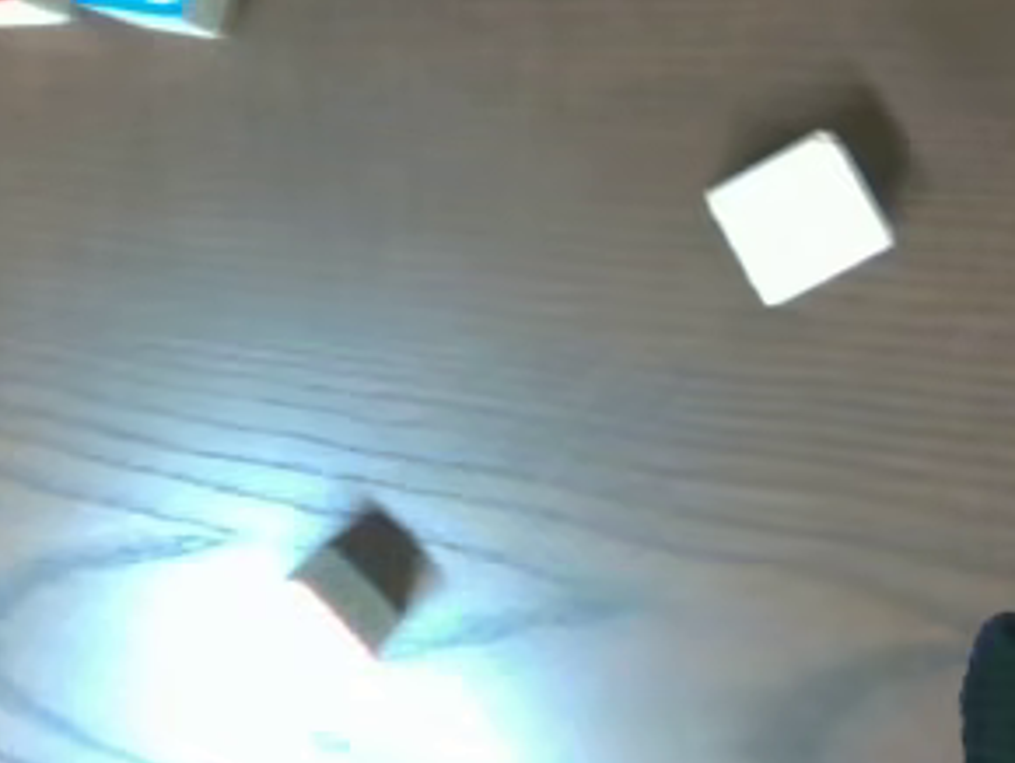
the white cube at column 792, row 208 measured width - 3.3cm
